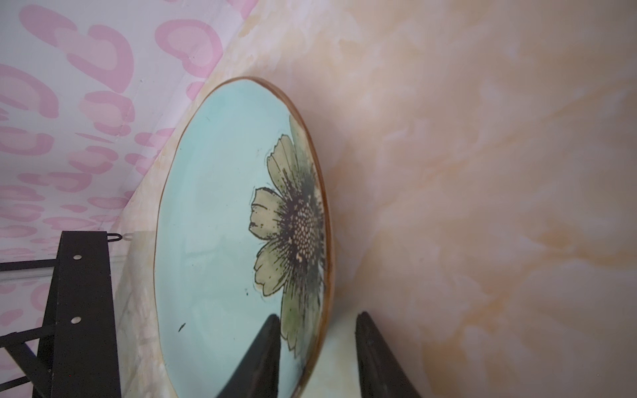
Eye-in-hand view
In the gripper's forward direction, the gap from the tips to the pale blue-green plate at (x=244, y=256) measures 5.1 cm.
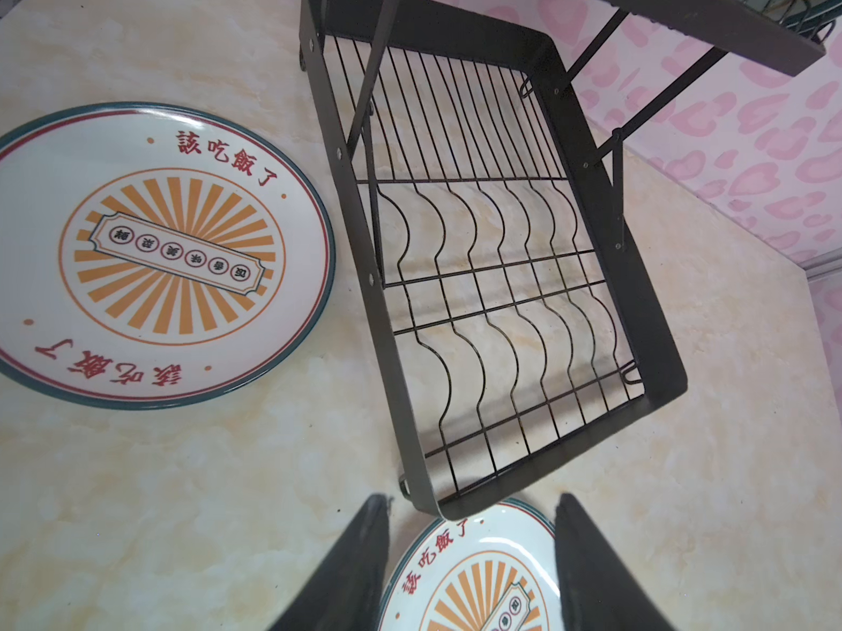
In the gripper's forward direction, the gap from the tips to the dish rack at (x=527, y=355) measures 23.5 cm.
